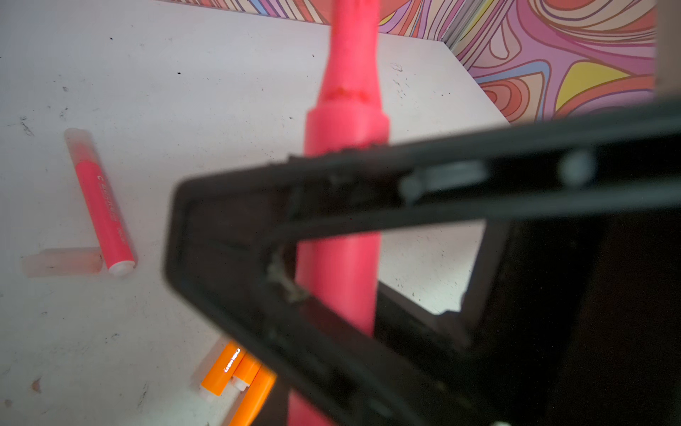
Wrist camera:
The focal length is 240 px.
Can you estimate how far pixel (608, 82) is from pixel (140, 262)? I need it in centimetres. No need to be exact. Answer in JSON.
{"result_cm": 82}
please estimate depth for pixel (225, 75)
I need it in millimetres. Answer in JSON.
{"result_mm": 320}
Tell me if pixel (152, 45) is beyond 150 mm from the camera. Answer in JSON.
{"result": true}
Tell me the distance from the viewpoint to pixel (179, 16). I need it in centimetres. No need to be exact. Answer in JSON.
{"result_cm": 34}
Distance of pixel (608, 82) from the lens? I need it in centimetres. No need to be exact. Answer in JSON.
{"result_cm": 49}
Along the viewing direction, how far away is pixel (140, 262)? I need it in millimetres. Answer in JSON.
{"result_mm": 196}
